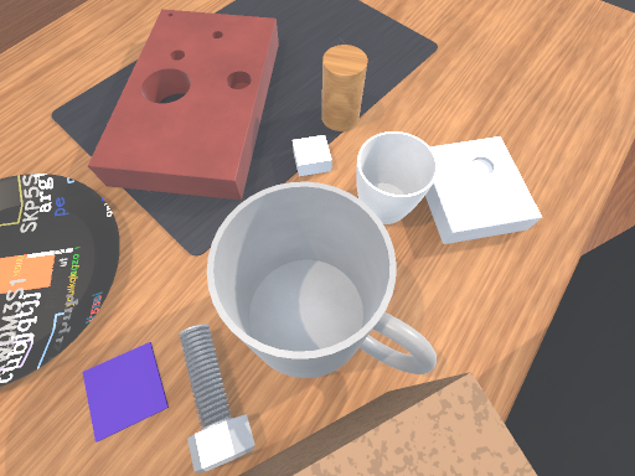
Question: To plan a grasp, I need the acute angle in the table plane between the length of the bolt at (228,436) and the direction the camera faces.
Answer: 22 degrees.

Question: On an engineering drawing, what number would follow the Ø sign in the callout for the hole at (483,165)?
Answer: 0.018 m.

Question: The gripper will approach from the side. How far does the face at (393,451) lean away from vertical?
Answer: 90 degrees.

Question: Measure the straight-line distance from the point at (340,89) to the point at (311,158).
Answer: 0.058 m.

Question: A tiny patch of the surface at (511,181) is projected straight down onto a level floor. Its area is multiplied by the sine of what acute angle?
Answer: 90 degrees.

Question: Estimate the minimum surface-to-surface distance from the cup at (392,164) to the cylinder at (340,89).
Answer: 0.053 m.

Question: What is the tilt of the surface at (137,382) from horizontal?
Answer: 0 degrees.

